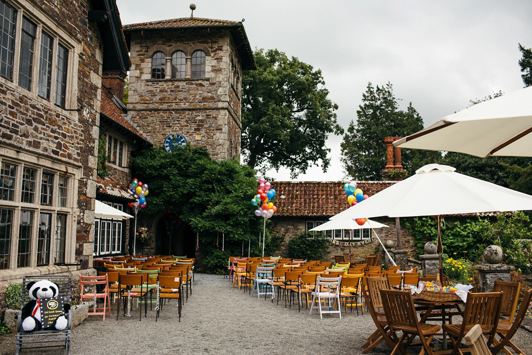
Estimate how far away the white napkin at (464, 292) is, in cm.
566.8
